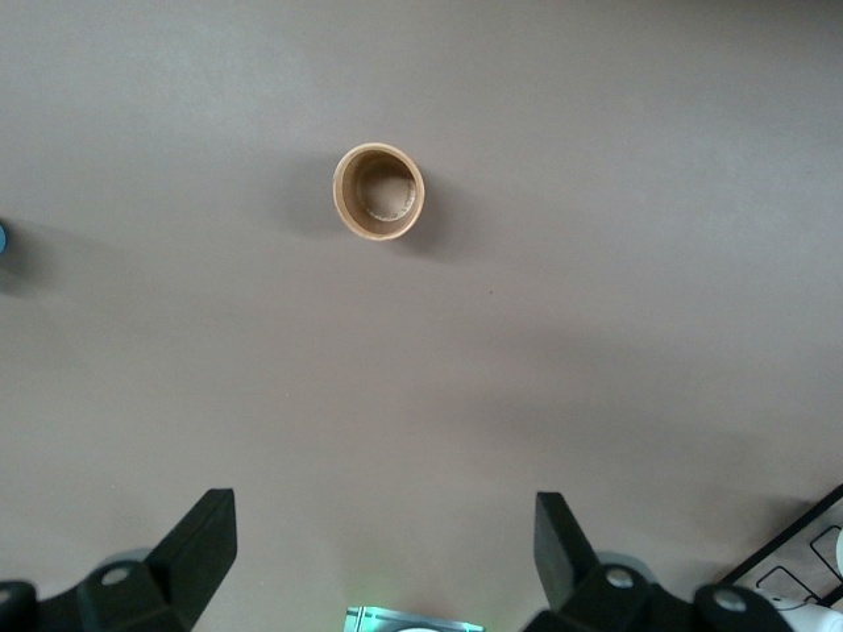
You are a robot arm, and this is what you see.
approach-axis distance from fingertips to the tan-brown wooden cup - 41 cm
TCP correction for the tan-brown wooden cup - left by 4 cm; up by 16 cm
